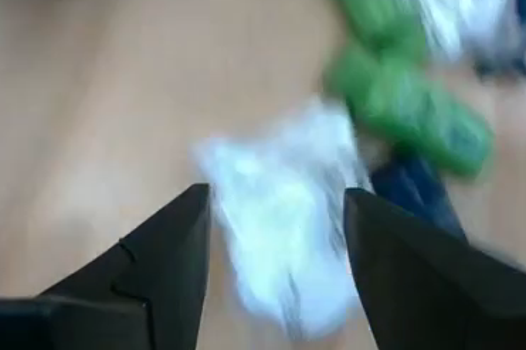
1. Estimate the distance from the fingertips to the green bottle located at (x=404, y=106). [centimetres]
approx. 12.2 centimetres
